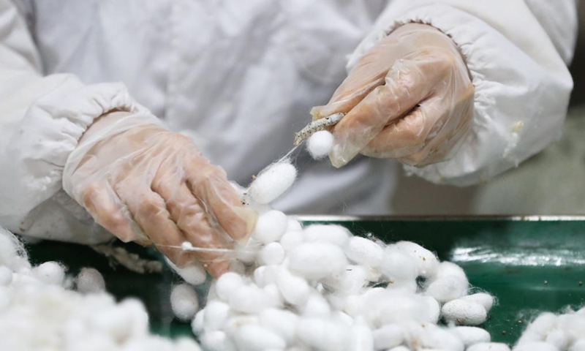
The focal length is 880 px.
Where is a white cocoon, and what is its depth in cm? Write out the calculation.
Position in the image: (316, 259)
Opposite edges: (288, 259), (346, 260)
Size in the image = sqrt((346 - 288)^2 + (260 - 259)^2) = 58 px
True size ≈ 3.4 cm
Distance = focal length * true size / size in the image = 880 * 3.4 / 58 = 51.6 cm
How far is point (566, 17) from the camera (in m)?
0.73
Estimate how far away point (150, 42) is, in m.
0.72
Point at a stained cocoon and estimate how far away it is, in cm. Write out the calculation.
Position in the image: (273, 182)
Opposite edges: (252, 199), (294, 166)
Size in the image = sqrt((294 - 252)^2 + (199 - 166)^2) = 53 px
True size ≈ 3.4 cm
Distance = focal length * true size / size in the image = 880 * 3.4 / 53 = 56.5 cm
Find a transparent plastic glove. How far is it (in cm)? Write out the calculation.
Position in the image: (156, 190)
Opposite edges: (80, 143), (238, 240)
Size in the image = sqrt((238 - 80)^2 + (240 - 143)^2) = 185 px
True size ≈ 11.8 cm
Distance = focal length * true size / size in the image = 880 * 11.8 / 185 = 56.1 cm
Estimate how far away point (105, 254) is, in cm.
65.2
